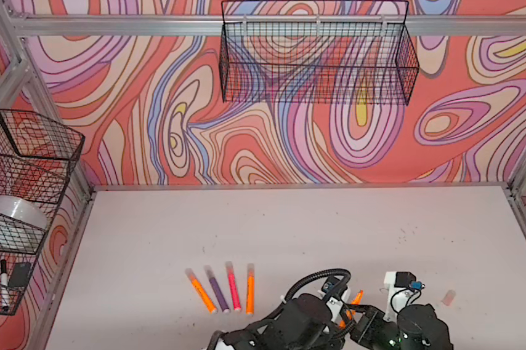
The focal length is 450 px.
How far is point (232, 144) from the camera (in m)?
1.18
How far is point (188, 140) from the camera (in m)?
1.17
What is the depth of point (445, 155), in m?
1.22
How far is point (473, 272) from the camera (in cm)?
107.1
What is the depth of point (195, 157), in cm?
121.0
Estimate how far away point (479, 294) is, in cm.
102.2
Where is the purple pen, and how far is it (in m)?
(208, 271), 1.055 m
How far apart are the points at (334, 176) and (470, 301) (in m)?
0.49
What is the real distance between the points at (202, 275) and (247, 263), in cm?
10.9
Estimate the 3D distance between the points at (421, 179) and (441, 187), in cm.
5.9
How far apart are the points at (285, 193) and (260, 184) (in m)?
0.07
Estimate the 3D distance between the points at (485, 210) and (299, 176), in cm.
51.4
